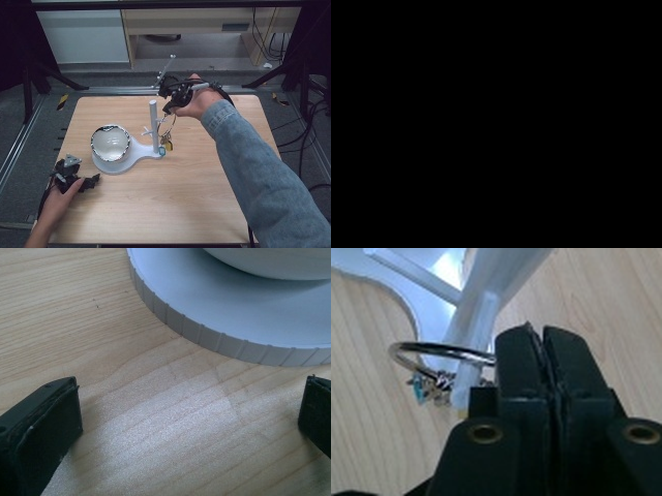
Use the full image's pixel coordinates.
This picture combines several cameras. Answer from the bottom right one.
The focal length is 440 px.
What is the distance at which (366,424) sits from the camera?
329 millimetres

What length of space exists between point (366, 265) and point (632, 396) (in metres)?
0.238

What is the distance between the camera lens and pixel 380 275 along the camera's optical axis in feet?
1.078

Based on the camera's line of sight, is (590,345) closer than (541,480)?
No

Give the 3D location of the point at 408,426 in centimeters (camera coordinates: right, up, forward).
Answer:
(-6.6, -4.0, 33.4)

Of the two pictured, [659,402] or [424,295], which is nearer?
[424,295]

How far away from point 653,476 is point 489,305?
97mm

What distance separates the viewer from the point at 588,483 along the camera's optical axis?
3.27 inches

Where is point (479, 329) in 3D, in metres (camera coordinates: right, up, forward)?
(-0.006, 0.016, 0.161)

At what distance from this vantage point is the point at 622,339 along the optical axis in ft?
1.218

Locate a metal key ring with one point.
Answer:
(433, 349)

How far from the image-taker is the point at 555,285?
0.365 meters

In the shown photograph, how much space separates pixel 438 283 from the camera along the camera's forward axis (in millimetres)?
199

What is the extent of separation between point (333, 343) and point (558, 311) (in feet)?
0.588

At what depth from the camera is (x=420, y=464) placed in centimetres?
33.2

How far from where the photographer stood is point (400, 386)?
1.100ft

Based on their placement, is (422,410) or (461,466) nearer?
(461,466)

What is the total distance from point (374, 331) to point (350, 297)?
3.3 centimetres
